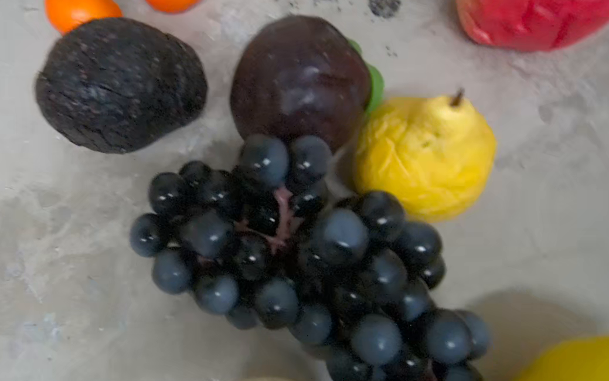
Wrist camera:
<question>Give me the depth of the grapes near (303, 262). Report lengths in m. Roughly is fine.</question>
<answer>0.15 meters.</answer>
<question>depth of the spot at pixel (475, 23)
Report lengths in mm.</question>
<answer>236 millimeters.</answer>
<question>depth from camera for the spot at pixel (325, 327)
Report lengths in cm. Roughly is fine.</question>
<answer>16 centimeters.</answer>
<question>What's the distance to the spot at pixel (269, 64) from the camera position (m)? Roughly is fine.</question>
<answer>0.17 meters.</answer>
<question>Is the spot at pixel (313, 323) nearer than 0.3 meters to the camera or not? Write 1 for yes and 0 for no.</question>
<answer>1</answer>
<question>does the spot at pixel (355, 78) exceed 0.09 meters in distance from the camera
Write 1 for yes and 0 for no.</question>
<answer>1</answer>
